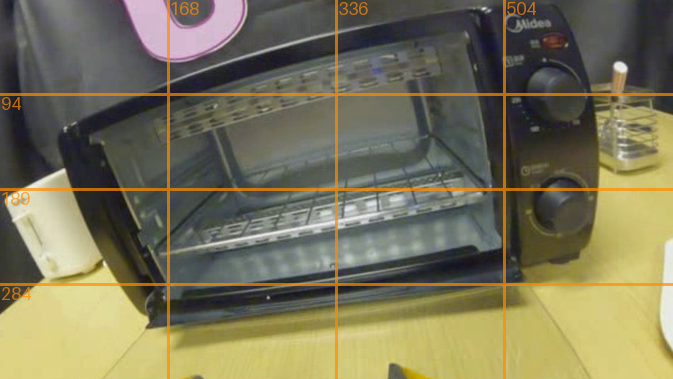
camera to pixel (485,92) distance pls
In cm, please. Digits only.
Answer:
20.9
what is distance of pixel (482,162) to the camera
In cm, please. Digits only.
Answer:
24.7
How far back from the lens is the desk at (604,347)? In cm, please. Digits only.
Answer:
17.0
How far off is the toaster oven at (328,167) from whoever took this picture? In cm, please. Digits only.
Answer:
47.2
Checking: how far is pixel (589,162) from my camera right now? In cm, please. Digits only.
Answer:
20.8
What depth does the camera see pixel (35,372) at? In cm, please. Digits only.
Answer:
24.5
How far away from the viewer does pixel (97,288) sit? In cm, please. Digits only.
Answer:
40.5
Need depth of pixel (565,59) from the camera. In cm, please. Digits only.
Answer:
18.6
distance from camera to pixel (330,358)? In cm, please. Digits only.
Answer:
21.9
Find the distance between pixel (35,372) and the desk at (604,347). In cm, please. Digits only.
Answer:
45.3
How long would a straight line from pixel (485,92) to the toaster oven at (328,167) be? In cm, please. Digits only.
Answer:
28.2
